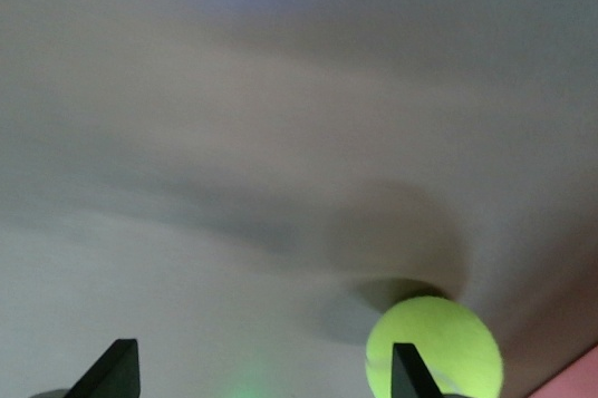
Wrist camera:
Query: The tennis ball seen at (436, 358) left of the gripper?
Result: Nope.
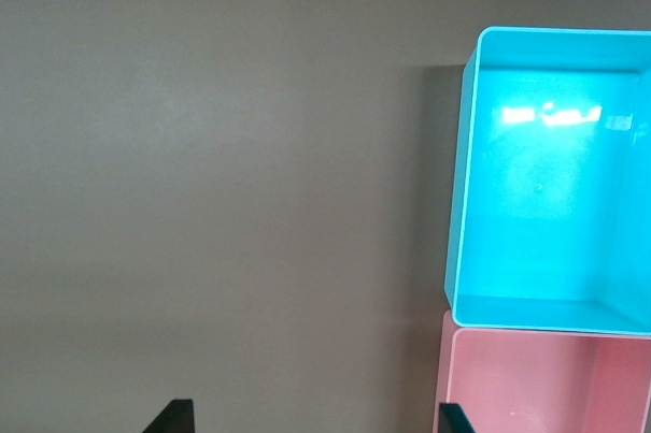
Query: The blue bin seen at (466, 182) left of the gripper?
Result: Nope.
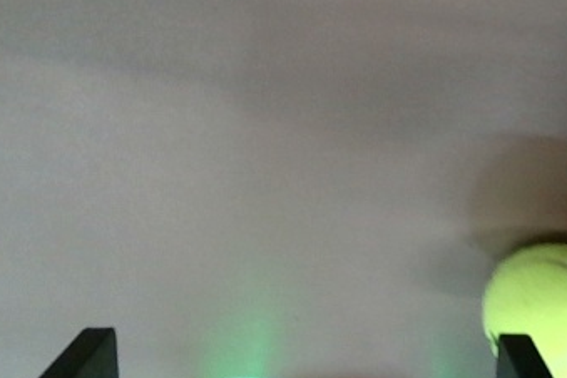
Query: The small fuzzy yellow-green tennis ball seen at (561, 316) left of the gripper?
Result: Nope.
